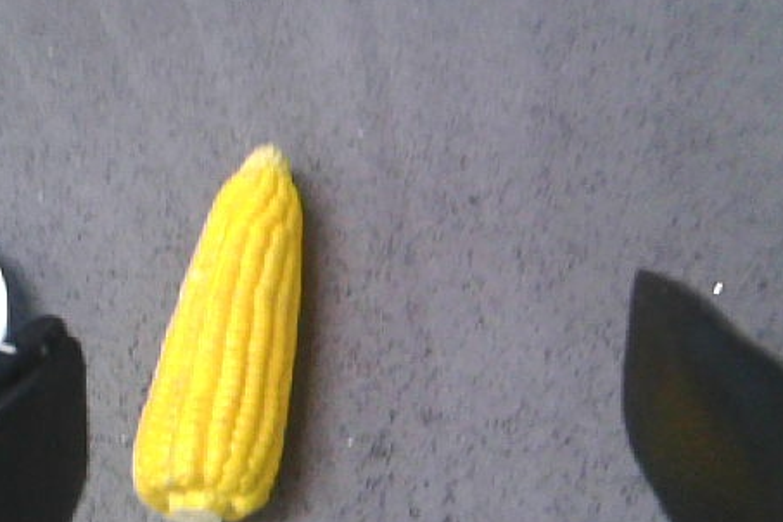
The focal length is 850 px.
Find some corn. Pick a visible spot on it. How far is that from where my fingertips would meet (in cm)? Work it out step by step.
Where the fingertips would meet: pixel (365, 370), depth ≈ 11.7 cm
Corn: pixel (208, 443), depth ≈ 28.4 cm
Forward = object depth - fingertip depth = 28.4 - 11.7 = 16.7 cm
Right of the fingertips ≈ -4.8 cm
Down from the fingertips ≈ 7.0 cm
Distance = √(forward² + right² + down²) = √(16.7² + (-4.8)² + 7.0²) = 18.7 cm
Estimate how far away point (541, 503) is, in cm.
29.4
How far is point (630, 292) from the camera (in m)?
0.353
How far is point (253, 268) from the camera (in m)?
0.339
